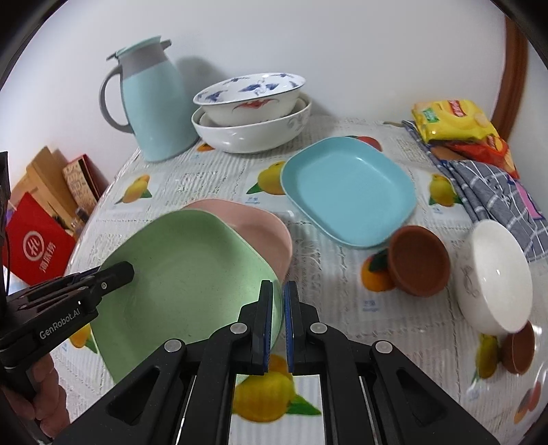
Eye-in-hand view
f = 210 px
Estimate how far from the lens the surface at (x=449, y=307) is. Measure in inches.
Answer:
6.0 in.
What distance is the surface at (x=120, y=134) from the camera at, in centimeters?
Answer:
41.1 cm.
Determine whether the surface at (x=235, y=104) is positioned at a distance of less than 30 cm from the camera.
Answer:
Yes.
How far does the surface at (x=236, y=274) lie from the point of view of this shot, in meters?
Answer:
0.157 m.
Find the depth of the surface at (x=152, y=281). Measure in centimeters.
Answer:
16.2 cm.
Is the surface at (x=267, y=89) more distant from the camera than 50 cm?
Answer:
No.
